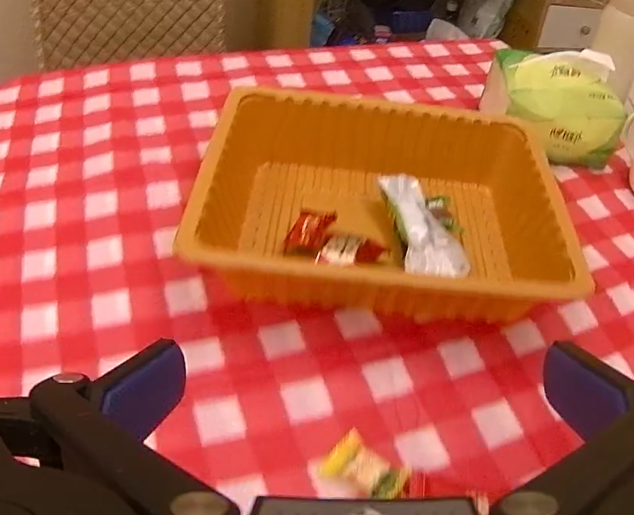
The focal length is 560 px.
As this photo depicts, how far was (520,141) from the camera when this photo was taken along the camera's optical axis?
0.468m

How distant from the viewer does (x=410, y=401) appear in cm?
34.8

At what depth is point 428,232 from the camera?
0.423 metres

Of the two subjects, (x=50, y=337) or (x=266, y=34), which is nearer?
(x=50, y=337)

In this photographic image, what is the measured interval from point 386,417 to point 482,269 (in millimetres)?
158

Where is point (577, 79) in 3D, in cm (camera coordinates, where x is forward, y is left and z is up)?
(49.9, -25.9, 17.5)

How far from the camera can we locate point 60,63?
107.7 cm

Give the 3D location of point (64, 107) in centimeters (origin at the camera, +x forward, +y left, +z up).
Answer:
(54.5, 27.4, 15.4)

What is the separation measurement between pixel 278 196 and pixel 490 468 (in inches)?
10.91

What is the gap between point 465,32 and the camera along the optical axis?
1320mm

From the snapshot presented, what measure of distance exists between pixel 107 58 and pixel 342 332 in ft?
3.282

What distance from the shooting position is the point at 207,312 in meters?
0.386

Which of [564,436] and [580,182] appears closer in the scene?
[564,436]

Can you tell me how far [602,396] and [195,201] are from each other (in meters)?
0.307

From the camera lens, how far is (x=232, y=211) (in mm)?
424

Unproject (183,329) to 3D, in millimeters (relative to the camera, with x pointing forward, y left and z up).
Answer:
(375, 91, -50)

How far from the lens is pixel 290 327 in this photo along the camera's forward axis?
38.3cm

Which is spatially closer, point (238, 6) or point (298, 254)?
point (298, 254)

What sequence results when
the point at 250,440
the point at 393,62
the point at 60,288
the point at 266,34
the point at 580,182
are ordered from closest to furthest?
the point at 250,440
the point at 60,288
the point at 580,182
the point at 393,62
the point at 266,34

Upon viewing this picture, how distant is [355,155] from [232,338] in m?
0.212

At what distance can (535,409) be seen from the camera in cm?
34.8

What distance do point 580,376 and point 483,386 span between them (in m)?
0.257

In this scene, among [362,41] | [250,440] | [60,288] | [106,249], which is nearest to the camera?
[250,440]
